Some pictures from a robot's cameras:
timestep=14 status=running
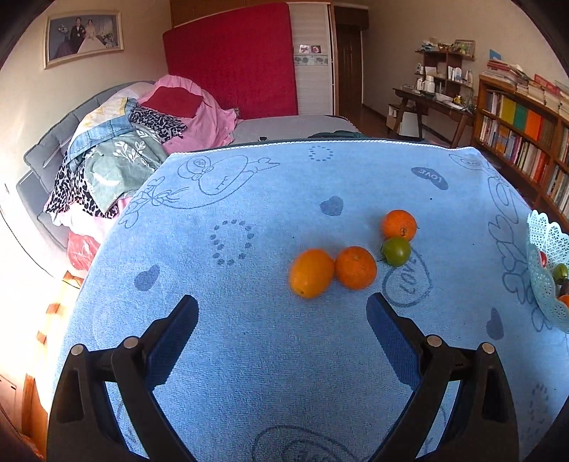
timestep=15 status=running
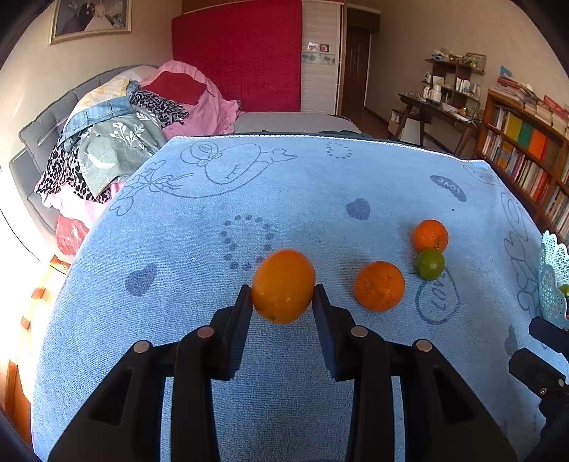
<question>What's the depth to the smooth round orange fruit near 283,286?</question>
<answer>10.9 cm</answer>
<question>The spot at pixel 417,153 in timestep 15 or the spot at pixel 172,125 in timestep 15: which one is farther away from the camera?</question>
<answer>The spot at pixel 172,125 in timestep 15</answer>
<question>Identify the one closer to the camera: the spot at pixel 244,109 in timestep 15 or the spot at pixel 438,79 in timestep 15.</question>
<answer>The spot at pixel 438,79 in timestep 15</answer>
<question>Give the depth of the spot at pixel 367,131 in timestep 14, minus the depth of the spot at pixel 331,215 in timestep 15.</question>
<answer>251.8 cm</answer>
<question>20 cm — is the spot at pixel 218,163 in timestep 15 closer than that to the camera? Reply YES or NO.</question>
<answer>NO</answer>
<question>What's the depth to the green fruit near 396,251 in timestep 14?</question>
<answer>18.8 cm</answer>
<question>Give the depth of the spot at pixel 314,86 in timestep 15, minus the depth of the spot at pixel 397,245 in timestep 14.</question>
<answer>241.5 cm</answer>
